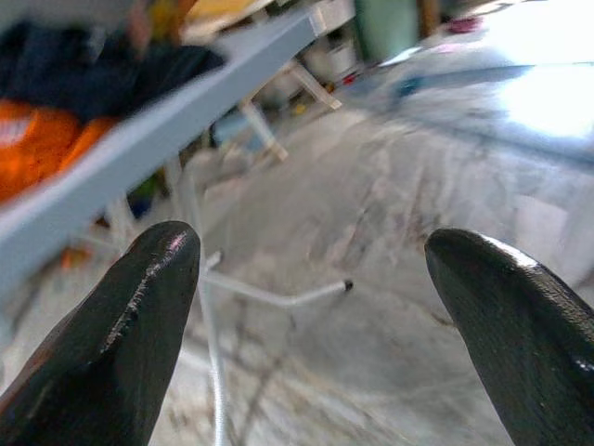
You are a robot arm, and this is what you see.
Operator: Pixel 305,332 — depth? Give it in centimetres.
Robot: 106 centimetres
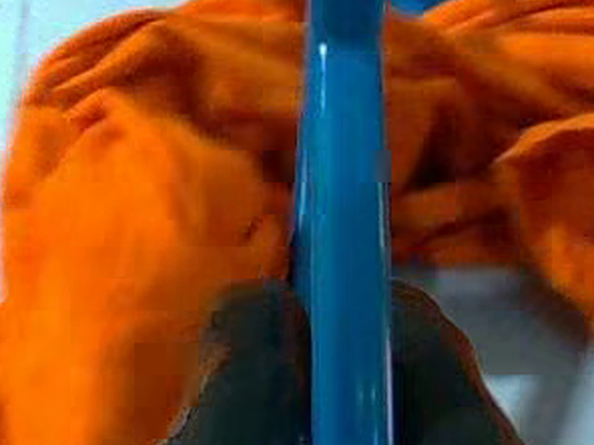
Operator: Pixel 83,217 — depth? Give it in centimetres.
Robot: 16 centimetres
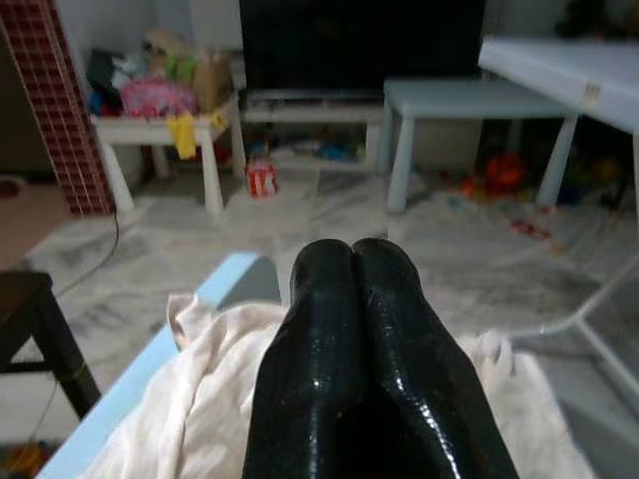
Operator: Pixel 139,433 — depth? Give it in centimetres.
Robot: 21 centimetres
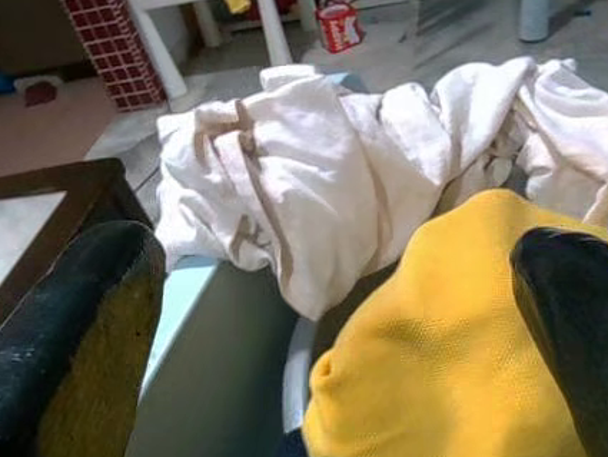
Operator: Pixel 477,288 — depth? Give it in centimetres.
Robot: 16 centimetres
